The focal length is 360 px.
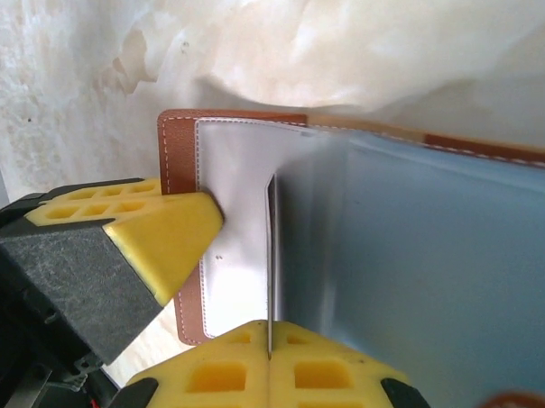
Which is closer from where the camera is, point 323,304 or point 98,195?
point 323,304

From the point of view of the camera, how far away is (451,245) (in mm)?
83

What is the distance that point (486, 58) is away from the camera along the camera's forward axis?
0.073m

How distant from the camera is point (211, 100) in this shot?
14.0cm

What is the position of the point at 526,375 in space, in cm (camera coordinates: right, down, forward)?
(5.6, 3.8, 7.8)

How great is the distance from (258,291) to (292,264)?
0.023m

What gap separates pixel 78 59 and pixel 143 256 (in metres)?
0.178

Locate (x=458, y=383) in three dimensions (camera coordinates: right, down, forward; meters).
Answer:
(0.048, 0.046, 0.090)

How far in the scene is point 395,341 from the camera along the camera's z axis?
0.330ft

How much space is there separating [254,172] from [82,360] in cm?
9.5

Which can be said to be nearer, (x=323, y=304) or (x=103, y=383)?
(x=323, y=304)

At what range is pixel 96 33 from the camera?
197 mm

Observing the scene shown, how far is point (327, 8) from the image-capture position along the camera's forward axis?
0.313ft

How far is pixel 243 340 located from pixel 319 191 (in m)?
0.050

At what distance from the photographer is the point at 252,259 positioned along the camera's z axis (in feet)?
0.440

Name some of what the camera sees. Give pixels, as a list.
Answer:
- thin credit card [269,247]

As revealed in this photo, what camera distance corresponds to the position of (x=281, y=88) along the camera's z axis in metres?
0.113

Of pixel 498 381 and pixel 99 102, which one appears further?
pixel 99 102
